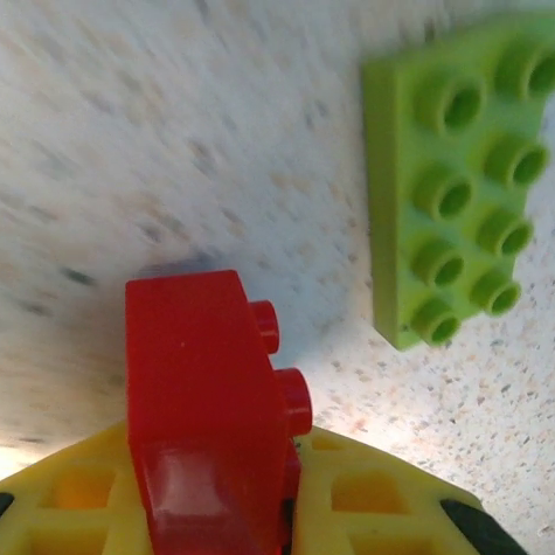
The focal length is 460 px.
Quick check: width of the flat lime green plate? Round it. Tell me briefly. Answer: That'd be about 0.03 m.
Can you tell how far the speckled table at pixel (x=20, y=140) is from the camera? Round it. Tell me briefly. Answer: The camera is 0.06 m from the speckled table.
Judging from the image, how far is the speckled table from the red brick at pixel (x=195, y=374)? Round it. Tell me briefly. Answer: It comes to 0.04 m.
